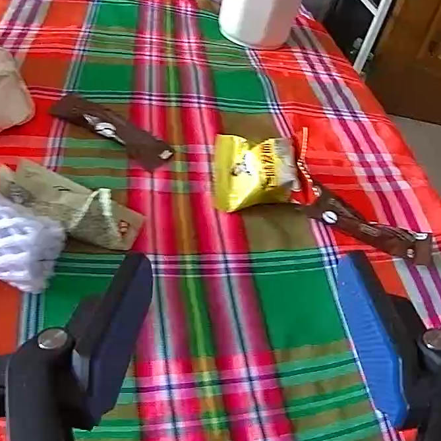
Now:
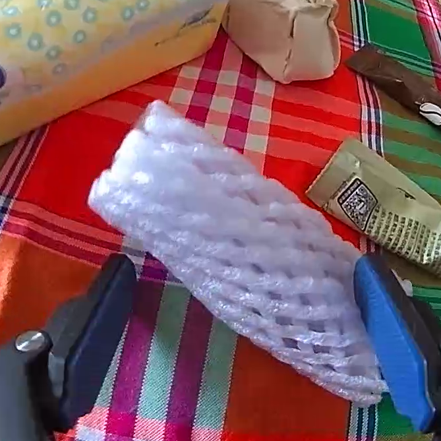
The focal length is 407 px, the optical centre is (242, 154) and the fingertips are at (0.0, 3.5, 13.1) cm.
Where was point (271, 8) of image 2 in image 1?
out of view
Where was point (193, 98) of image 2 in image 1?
out of view
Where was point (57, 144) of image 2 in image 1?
out of view
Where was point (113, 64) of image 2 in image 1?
out of view
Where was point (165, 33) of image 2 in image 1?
out of view
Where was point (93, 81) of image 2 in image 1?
out of view
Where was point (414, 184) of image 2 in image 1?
[73, 182]
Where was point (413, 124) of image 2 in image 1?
[94, 142]
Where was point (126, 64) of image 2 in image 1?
out of view
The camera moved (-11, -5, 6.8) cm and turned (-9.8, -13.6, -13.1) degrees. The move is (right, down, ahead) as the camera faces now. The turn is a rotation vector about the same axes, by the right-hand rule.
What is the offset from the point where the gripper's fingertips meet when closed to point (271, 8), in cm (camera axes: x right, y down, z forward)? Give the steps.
Same point in image 1: out of view, so can't triangulate
Depth by eye ~ 15.9 cm
Right of the camera ~ 1.2 cm
Down from the camera ~ -6.0 cm
Offset = (right, down, depth) - fingertips = (1.2, -6.0, 15.9) - (0.0, 3.5, 13.1) = (1.2, -9.5, 2.8) cm
Between the fingers? no
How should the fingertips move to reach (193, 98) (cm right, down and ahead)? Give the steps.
Same point in image 1: out of view, so can't triangulate
Depth by eye ~ 16.5 cm
Right of the camera = (x - centre x) * depth / focal length = (193 - 242) * 16.5 / 407 = -2.0 cm
Down from the camera = (y - centre y) * depth / focal length = (98 - 154) * 16.5 / 407 = -2.3 cm
Offset = (right, down, depth) - fingertips = (-2.0, -2.3, 16.5) - (0.0, 3.5, 13.1) = (-2.0, -5.8, 3.4) cm
Between the fingers? no
